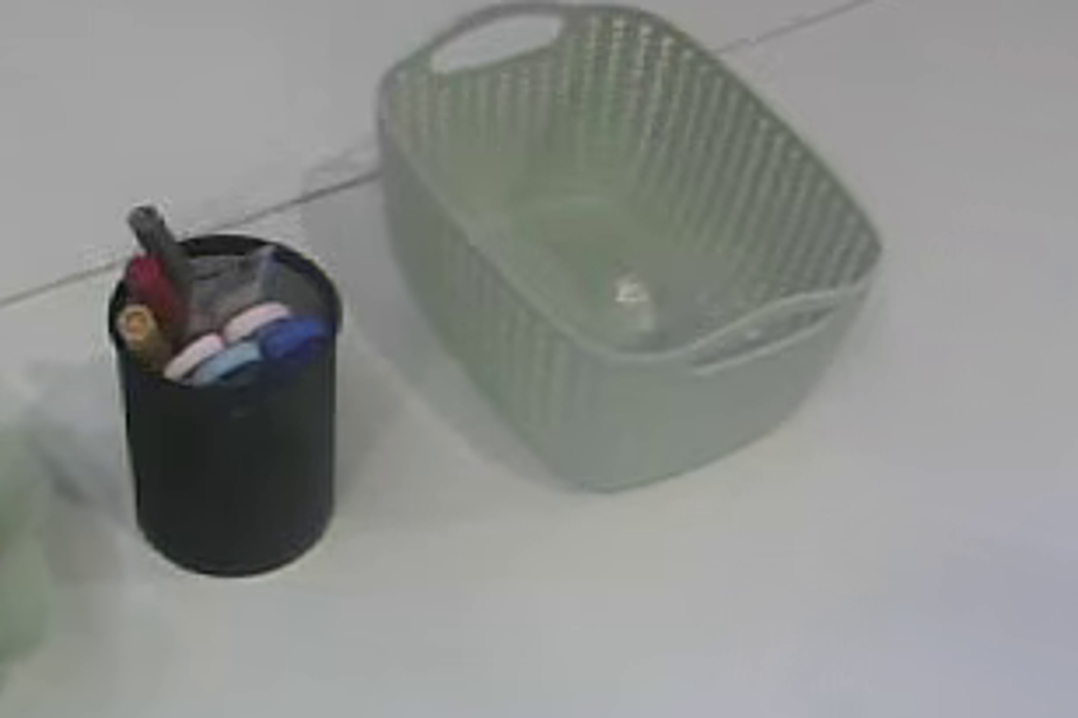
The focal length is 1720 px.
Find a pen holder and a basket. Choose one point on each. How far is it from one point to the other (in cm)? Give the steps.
Pen holder: at (232, 460), depth ~ 61.8 cm
Basket: at (628, 250), depth ~ 80.5 cm
Gap across the image ~ 19.4 cm
Depth gap = 80.5 - 61.8 = 18.7 cm
Distance = sqrt(gap across the image**2 + depth gap**2) = sqrt(19.4**2 + 18.7**2) = 26.9 cm
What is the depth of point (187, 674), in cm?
64.1
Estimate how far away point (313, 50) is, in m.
0.891
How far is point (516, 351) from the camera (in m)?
0.677
